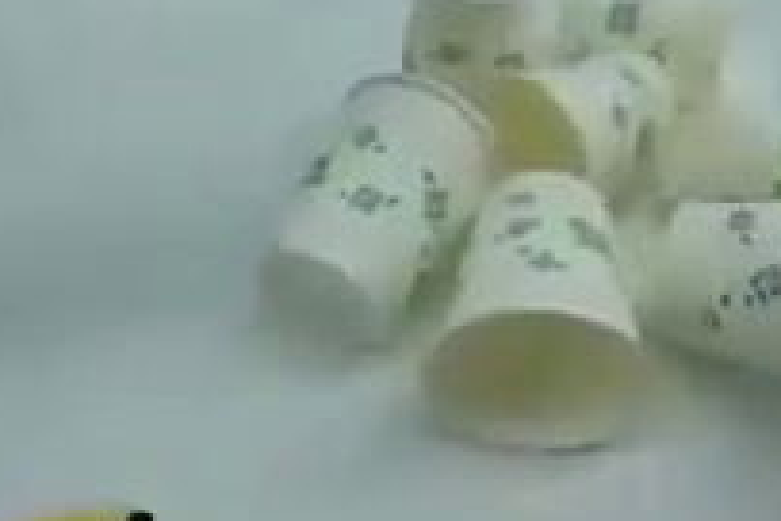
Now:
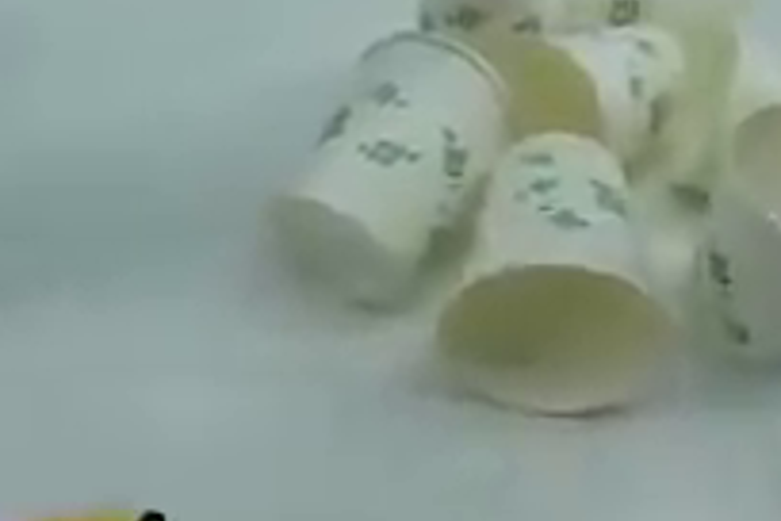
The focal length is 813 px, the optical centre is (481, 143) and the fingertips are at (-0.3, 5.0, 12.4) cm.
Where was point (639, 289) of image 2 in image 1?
[620, 329]
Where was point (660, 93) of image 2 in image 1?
[646, 121]
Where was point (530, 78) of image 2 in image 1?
[511, 115]
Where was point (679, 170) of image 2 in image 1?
[666, 196]
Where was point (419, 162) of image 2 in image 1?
[399, 207]
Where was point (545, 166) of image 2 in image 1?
[526, 206]
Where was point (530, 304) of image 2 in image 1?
[512, 348]
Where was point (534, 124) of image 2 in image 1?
[515, 163]
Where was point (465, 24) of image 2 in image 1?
[447, 60]
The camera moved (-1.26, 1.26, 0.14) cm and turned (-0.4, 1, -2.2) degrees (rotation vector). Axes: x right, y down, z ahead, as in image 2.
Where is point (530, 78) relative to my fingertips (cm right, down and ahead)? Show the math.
Same point in image 1: (511, 115)
Lens distortion: small
Corrected for the turn = (511, 115) rotated by (0.4, -1, 2.2) degrees = (498, 110)
Shift in x = 498 - 530 = -32 px
Pixels from centre = 498 - 481 = 17 px
Depth = (focal length × move right - pixels from centre × move ahead) / shift = (813 × (-1.26) - 17 × 0.14) / (-32) = (-1024.38 - 2.38) / (-32) = -1026.76 / (-32) = 32.1 cm
Right of the camera = (x - centre x) × depth / focal length = (530 - 481) × 32.1 / 813 = 1.9 cm
Down from the camera = (y - centre y) × depth / focal length = (78 - 143) × 32.1 / 813 = -2.6 cm
Offset = (right, down, depth) - fingertips = (1.9, -2.6, 32.1) - (-0.3, 5.0, 12.4) = (2.2, -7.6, 19.7) cm
Would closing now pinch that exact spot? no
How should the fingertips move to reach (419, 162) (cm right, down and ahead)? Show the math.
Same point in image 1: (399, 207)
Lens distortion: small
Corrected for the turn = (399, 207) rotated by (0.4, -1, 2.2) degrees = (382, 198)
Shift in x = 382 - 419 = -37 px
Pixels from centre = 382 - 481 = -99 px
Depth = (focal length × move right - pixels from centre × move ahead) / shift = (813 × (-1.26) - (-99) × 0.14) / (-37) = (-1024.38 - (-13.86)) / (-37) = -1010.52 / (-37) = 27.3 cm
Right of the camera = (x - centre x) × depth / focal length = (419 - 481) × 27.3 / 813 = -2.1 cm
Down from the camera = (y - centre y) × depth / focal length = (162 - 143) × 27.3 / 813 = 0.6 cm
Offset = (right, down, depth) - fingertips = (-2.1, 0.6, 27.3) - (-0.3, 5.0, 12.4) = (-1.8, -4.4, 14.9) cm
Would closing now pinch that exact spot? no
